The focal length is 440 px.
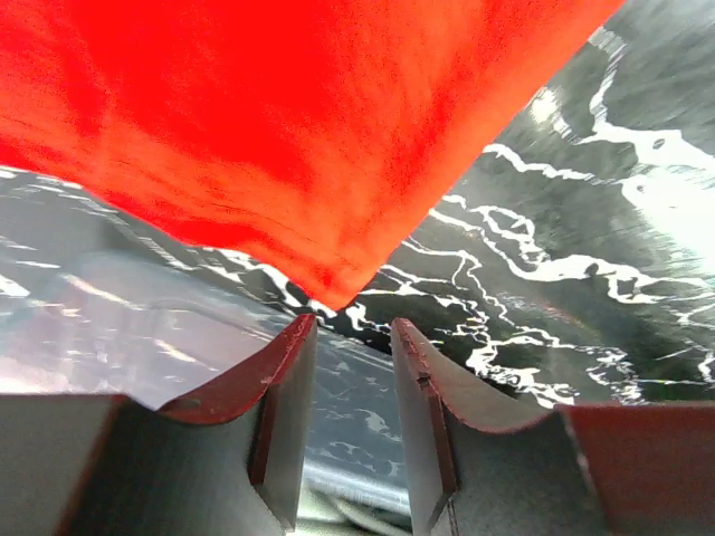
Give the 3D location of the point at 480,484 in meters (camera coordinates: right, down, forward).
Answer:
(0.016, 0.028, 0.057)

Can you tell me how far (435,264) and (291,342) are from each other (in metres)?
0.101

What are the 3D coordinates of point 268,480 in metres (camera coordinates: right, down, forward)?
(-0.016, 0.038, 0.078)

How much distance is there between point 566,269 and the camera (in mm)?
192

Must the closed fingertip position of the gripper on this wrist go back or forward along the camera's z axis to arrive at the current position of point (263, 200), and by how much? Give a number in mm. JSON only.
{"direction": "forward", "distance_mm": 25}

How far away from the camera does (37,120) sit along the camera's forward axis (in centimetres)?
16.0

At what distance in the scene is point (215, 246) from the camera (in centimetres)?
18.7

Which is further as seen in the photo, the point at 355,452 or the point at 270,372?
the point at 355,452

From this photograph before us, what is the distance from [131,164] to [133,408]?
148 millimetres

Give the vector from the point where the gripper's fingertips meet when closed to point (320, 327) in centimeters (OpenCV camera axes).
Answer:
(-2.0, 1.2, 9.7)

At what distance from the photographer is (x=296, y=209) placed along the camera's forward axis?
17.9 cm

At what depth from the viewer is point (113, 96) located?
0.483 feet

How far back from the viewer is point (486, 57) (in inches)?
5.13

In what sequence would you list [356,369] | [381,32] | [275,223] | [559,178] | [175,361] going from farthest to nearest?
[175,361], [356,369], [275,223], [559,178], [381,32]

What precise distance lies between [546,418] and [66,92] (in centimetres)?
17.9

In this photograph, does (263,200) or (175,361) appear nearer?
(263,200)

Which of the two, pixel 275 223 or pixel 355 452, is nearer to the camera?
pixel 275 223

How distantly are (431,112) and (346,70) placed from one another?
0.101 feet

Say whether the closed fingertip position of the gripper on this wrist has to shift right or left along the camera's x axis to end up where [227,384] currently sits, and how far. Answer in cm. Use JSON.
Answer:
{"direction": "left", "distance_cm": 2.4}

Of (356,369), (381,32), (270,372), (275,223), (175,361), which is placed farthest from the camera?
(175,361)

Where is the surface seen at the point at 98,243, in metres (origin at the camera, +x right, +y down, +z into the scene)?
(-0.132, -0.014, 0.219)

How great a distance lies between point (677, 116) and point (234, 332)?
230mm

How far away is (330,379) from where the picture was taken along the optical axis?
0.260 m

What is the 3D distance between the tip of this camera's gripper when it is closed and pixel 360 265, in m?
0.052

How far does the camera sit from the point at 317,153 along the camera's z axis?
0.158 meters

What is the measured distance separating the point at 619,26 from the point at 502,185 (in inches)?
2.36

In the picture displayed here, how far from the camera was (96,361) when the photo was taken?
0.301 metres
